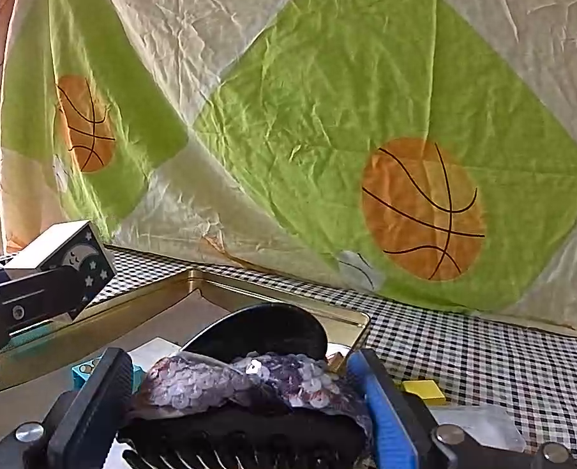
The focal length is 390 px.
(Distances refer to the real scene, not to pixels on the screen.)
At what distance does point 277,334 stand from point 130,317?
10.49 inches

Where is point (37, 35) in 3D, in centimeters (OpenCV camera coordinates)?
(-44.7, -37.9, 54.8)

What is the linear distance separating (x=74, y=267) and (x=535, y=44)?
0.500 m

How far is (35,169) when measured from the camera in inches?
24.33

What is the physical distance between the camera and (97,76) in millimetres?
528

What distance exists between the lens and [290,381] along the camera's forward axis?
0.321ft

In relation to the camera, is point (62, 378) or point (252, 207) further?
point (252, 207)

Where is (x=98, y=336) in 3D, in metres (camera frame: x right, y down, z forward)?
(-0.159, 0.086, 0.296)

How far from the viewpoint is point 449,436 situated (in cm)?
7.3

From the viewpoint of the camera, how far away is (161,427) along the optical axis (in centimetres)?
8.9

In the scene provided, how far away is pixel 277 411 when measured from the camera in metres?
0.094

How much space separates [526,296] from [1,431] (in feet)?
1.741

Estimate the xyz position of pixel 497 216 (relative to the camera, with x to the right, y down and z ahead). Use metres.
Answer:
(0.244, -0.023, 0.409)

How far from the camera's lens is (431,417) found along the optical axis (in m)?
0.083

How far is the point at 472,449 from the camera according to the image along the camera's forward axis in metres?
0.068

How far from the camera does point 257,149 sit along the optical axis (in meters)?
0.484

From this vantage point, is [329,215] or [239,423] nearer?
[239,423]

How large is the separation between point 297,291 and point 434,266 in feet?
0.572

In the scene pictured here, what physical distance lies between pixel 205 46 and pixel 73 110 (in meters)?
0.254

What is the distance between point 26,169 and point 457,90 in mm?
716

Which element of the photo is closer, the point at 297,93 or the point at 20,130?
the point at 297,93

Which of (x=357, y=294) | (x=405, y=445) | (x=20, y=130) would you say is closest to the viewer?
(x=405, y=445)

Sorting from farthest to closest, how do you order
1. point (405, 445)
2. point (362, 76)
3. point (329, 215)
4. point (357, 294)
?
point (357, 294) → point (329, 215) → point (362, 76) → point (405, 445)
